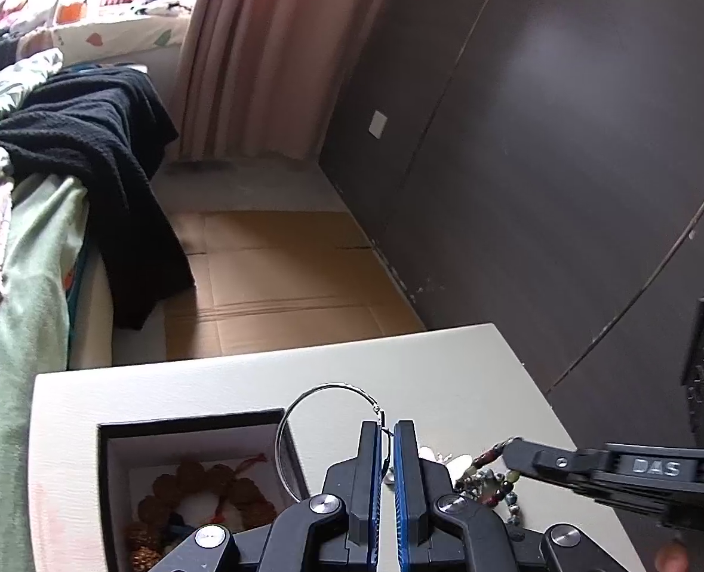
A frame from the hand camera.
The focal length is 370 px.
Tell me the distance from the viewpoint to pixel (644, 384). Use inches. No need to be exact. 18 inches
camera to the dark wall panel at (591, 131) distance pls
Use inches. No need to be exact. 22 inches
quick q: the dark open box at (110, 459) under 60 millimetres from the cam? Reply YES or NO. NO
